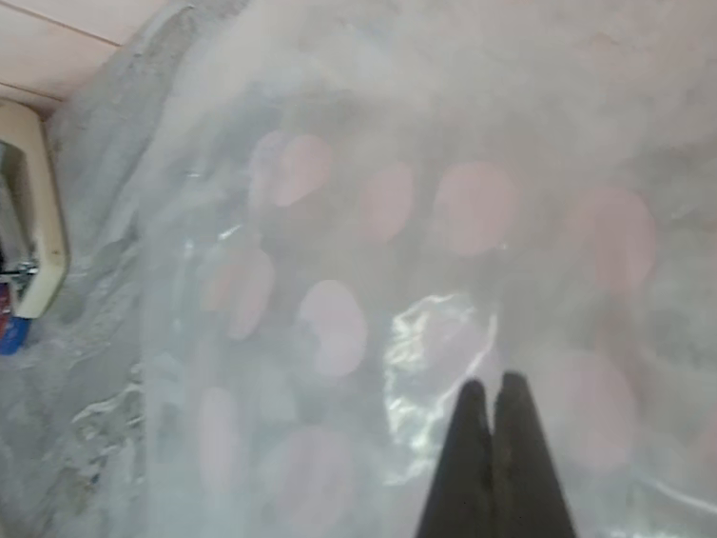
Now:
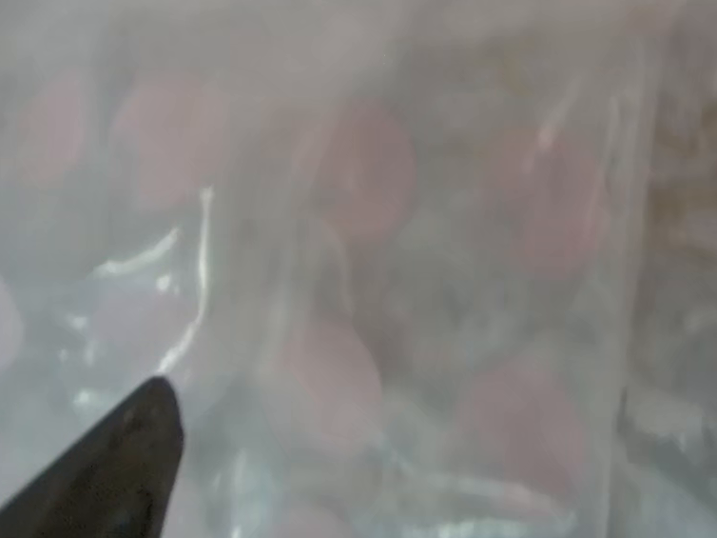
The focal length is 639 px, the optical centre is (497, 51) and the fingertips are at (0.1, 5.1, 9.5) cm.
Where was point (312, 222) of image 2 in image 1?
[578, 278]
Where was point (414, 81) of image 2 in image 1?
[656, 172]
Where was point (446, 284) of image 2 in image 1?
[687, 331]
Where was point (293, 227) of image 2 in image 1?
[563, 282]
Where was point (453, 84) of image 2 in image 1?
[688, 173]
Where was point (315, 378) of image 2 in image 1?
[579, 405]
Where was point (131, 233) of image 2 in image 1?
[446, 277]
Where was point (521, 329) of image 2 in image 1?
out of view
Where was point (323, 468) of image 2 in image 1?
[585, 484]
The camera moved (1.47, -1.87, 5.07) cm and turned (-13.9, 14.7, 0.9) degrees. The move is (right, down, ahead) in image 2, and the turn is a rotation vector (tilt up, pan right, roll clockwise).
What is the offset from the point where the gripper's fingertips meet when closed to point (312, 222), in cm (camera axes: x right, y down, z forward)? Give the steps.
Same point in image 1: (578, 278)
Lens distortion: small
With the camera's turn undone = (578, 278) rotated by (13.9, -14.7, -0.9) degrees = (415, 114)
Shift in y = 114 - 222 = -108 px
Pixels from centre = 114 - 51 = 63 px
Depth = (focal length * move down - pixels from centre * move ahead) / shift = (639 * (-1.87) - 63 * 5.07) / (-108) = (-1194.93 - 319.41) / (-108) = -1514.34 / (-108) = 14.0 cm
Right of the camera: about -4.1 cm
Down from the camera: about 3.5 cm
From the fingertips = (right, down, depth) - fingertips = (-4.1, 3.5, 14.0) - (0.1, 5.1, 9.5) = (-4.2, -1.6, 4.5) cm
Would the fingertips close on that exact spot? no
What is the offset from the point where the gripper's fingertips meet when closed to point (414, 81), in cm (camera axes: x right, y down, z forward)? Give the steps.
Same point in image 1: (656, 172)
Lens distortion: small
With the camera's turn undone = (656, 172) rotated by (13.9, -14.7, -0.9) degrees = (488, 12)
Shift in x = 488 - 414 = 74 px
Pixels from centre = 488 - 497 = -9 px
Depth = (focal length * move right - pixels from centre * move ahead) / shift = (639 * 1.47 - (-9) * 5.07) / 74 = (939.33 - (-45.63)) / 74 = 984.96 / 74 = 13.3 cm
Right of the camera = (x - centre x) * depth / focal length = (414 - 497) * 13.3 / 639 = -1.7 cm
Down from the camera = (y - centre y) * depth / focal length = (81 - 51) * 13.3 / 639 = 0.6 cm
From the fingertips = (right, down, depth) - fingertips = (-1.7, 0.6, 13.3) - (0.1, 5.1, 9.5) = (-1.8, -4.5, 3.8) cm
Would the fingertips close on that exact spot? no
